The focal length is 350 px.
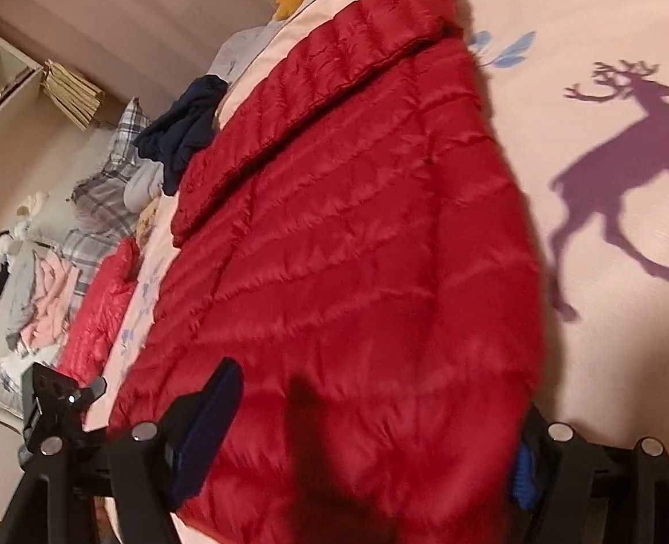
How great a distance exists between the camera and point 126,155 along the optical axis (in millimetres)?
1217

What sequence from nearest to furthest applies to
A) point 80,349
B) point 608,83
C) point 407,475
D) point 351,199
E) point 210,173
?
point 407,475 → point 608,83 → point 351,199 → point 210,173 → point 80,349

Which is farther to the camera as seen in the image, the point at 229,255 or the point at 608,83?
the point at 229,255

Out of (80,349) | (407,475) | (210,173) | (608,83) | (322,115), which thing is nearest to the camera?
(407,475)

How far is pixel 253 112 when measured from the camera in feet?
1.101

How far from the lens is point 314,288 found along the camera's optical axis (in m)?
0.168

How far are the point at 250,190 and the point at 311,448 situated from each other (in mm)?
247

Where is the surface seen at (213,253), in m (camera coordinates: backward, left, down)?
(-0.302, 0.108, -0.016)

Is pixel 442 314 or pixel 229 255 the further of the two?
pixel 229 255

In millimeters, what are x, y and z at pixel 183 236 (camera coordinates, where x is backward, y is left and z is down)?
(-427, 196, -45)

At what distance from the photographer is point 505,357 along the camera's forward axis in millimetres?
87

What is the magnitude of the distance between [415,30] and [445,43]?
27 mm

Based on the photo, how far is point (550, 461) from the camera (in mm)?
62

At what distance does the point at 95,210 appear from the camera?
40.82 inches

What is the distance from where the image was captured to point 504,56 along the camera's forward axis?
17.5cm

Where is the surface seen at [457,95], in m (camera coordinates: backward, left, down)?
(-0.157, -0.063, -0.091)

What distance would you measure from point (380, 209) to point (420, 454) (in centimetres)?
11.2

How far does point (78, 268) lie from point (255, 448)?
1153 millimetres

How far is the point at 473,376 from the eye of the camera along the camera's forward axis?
0.090 meters

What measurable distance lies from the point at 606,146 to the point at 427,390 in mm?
117

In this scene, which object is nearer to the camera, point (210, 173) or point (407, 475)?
point (407, 475)

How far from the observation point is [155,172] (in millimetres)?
998

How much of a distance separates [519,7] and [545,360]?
259 millimetres
